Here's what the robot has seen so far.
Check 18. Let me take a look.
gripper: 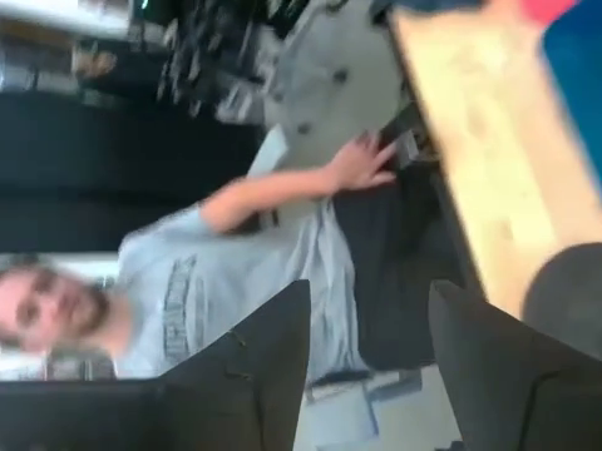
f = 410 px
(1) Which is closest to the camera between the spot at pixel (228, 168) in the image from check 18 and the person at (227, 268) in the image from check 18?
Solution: Pretty sure it's the person at (227, 268) in the image from check 18.
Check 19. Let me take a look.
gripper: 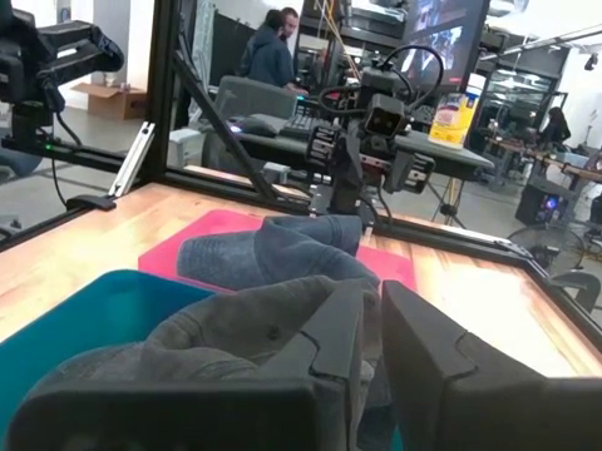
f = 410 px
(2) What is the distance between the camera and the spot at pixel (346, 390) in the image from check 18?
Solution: Approximately 0.78 metres.
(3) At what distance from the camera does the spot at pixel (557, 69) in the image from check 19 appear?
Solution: It's 4.25 metres away.
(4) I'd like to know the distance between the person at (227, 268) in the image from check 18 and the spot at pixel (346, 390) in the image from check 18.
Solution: The distance is about 0.33 metres.
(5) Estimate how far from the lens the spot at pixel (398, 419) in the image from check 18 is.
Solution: It's roughly 1.66 metres from the lens.
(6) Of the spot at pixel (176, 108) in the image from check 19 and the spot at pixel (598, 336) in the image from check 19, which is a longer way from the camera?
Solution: The spot at pixel (176, 108) in the image from check 19 is more distant.
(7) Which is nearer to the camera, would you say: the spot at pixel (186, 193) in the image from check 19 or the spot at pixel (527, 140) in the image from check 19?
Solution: Should be the spot at pixel (186, 193) in the image from check 19.
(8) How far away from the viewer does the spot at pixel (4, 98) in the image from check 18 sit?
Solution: It's 1.85 metres away.
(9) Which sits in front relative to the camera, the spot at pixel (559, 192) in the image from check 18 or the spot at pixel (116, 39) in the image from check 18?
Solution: The spot at pixel (559, 192) in the image from check 18 is closer.
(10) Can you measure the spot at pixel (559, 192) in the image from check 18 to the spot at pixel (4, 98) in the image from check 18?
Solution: approx 2.17 metres
